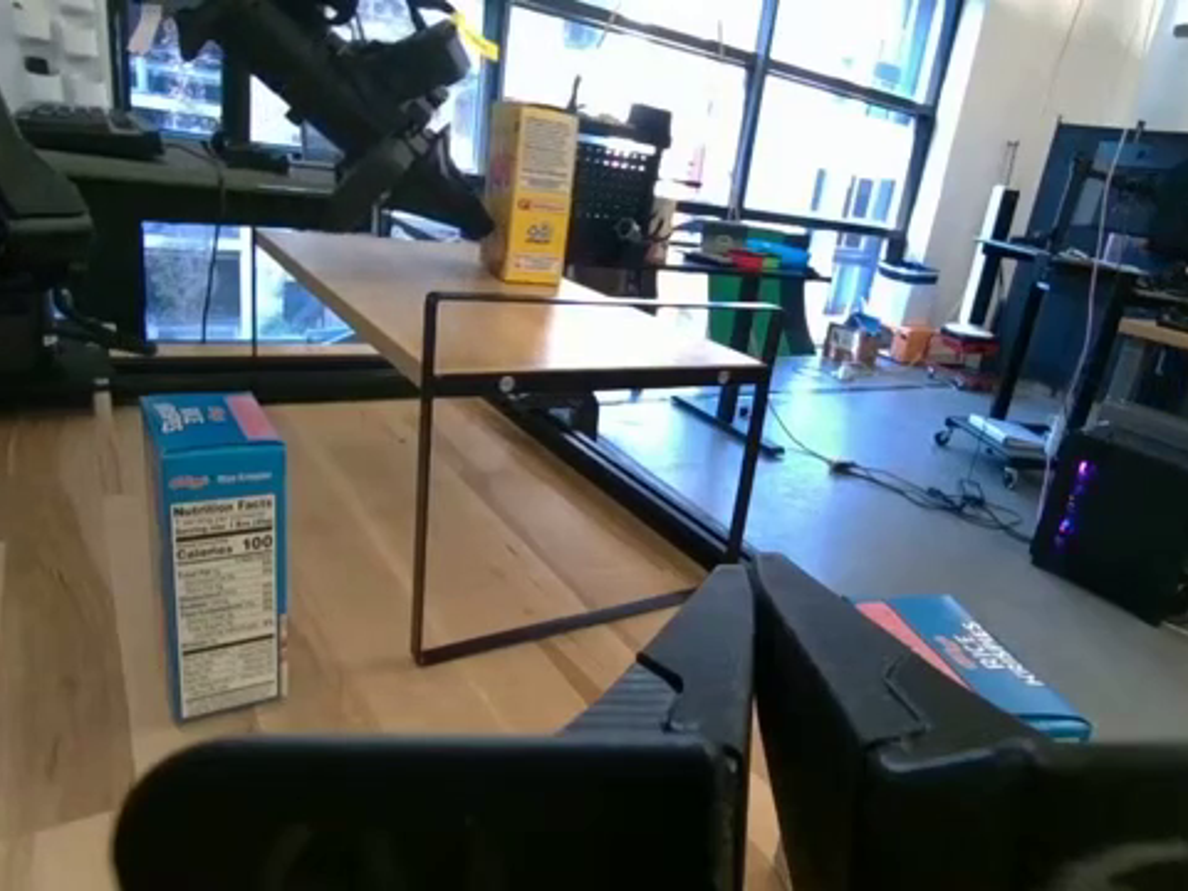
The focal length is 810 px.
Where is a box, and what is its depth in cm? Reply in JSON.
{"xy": [214, 446], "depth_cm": 30.1}
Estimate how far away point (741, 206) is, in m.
4.46
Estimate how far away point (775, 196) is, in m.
4.60
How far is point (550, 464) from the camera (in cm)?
66.3
